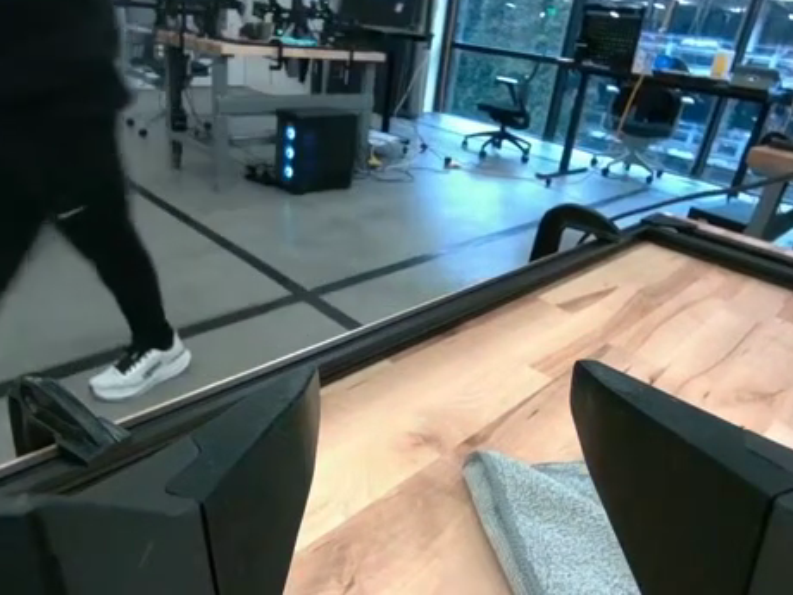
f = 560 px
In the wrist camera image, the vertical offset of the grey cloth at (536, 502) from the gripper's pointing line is 140 mm down.
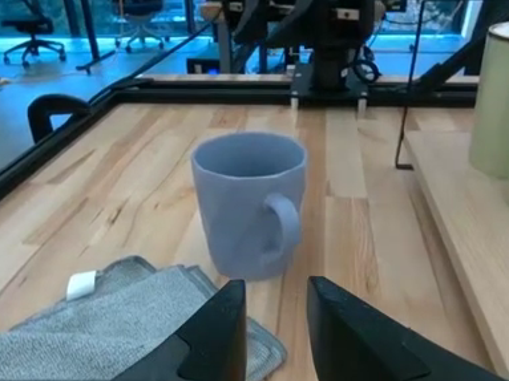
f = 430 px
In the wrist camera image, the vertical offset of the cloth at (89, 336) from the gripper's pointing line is 109 mm down.
